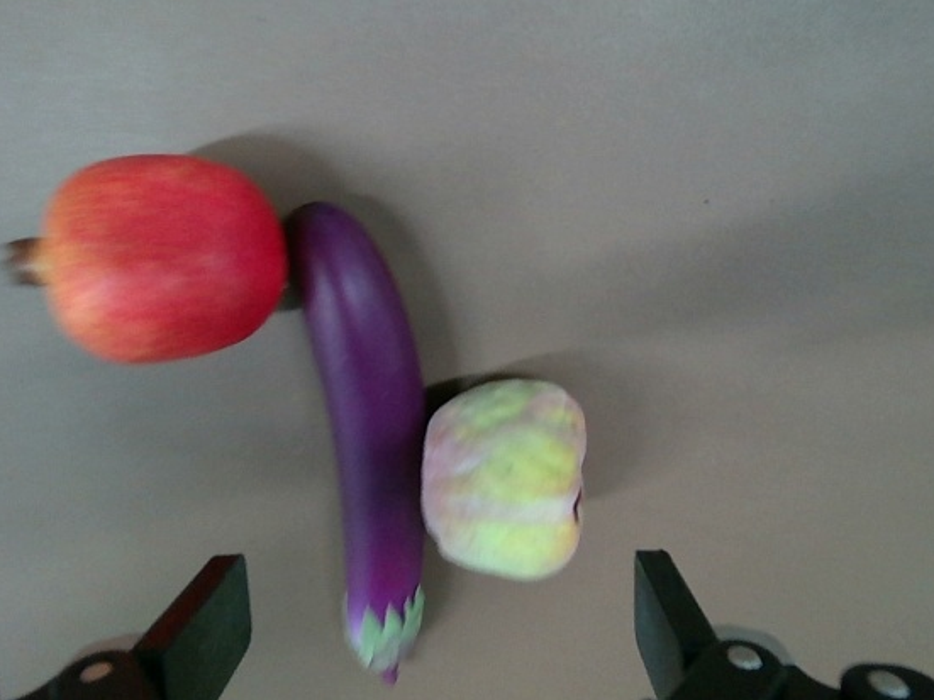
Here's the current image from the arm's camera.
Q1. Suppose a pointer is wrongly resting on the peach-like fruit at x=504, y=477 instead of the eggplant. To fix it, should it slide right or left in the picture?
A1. Left

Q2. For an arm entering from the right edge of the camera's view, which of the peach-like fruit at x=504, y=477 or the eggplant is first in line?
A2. The peach-like fruit

